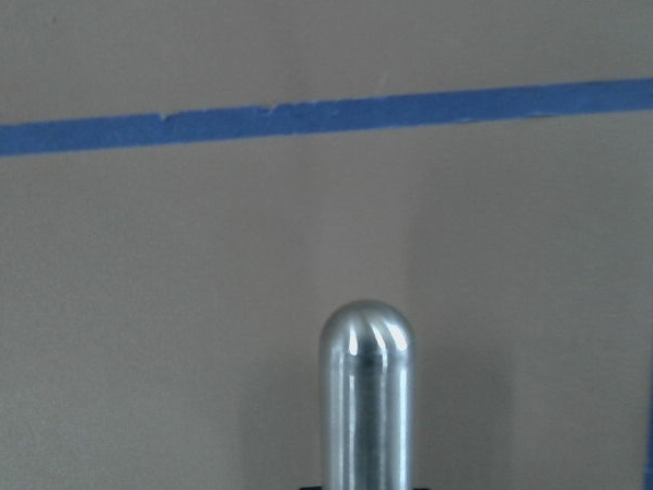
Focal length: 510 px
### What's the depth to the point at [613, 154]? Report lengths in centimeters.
16.5 cm

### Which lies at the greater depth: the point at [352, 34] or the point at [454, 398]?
the point at [454, 398]

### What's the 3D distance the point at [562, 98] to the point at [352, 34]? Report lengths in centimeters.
7.0 cm

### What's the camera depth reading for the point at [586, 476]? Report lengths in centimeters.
18.9 cm

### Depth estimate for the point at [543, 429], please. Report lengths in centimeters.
18.4 cm

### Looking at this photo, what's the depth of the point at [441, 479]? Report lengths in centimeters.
18.8 cm

